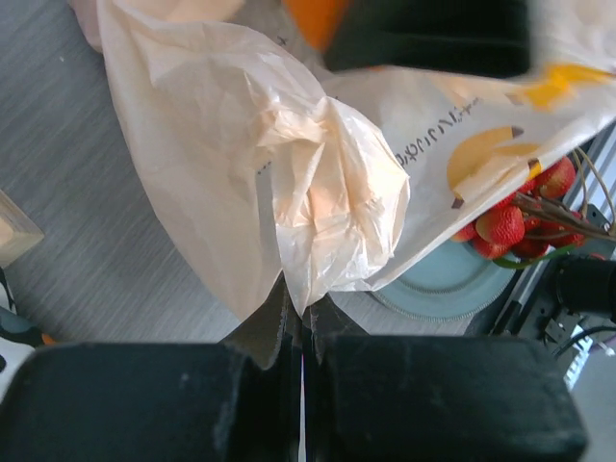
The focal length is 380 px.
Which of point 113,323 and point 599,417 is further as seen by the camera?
point 599,417

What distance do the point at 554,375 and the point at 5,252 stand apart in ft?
0.97

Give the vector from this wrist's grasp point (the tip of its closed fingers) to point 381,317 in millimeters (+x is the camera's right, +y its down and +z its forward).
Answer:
(73, 63, 215)

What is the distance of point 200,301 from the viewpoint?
12.13 inches

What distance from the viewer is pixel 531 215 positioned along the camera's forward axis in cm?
32.6

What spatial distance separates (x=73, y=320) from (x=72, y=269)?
38 millimetres

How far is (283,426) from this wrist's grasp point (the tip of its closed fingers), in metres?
0.09

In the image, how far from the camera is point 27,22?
275 millimetres

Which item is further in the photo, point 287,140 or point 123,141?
point 123,141

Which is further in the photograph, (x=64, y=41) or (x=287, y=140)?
(x=64, y=41)

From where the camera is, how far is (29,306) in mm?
269

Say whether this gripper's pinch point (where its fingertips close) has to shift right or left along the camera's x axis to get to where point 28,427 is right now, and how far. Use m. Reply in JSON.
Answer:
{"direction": "left", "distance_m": 0.019}

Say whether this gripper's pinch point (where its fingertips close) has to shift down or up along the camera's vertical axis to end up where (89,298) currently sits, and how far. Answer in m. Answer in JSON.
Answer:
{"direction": "down", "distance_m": 0.031}

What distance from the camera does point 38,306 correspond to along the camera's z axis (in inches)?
10.67

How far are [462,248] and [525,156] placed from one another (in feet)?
0.65

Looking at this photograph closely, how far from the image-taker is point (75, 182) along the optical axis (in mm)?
281

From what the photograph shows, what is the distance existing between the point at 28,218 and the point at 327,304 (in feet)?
0.87

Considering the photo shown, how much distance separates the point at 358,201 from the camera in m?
0.11

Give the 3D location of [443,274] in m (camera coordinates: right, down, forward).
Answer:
(0.134, 0.042, 0.375)

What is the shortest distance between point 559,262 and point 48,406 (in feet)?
1.68

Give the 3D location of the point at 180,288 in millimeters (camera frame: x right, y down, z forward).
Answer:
(-103, 44, 303)

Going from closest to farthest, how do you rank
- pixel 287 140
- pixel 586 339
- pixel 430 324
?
pixel 287 140
pixel 430 324
pixel 586 339

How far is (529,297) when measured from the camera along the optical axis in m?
0.43

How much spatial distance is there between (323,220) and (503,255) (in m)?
0.33

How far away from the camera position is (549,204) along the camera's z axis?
1.053ft

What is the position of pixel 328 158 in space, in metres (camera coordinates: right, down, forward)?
(0.006, -0.023, 0.115)

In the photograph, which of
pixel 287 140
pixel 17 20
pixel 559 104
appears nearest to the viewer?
pixel 287 140
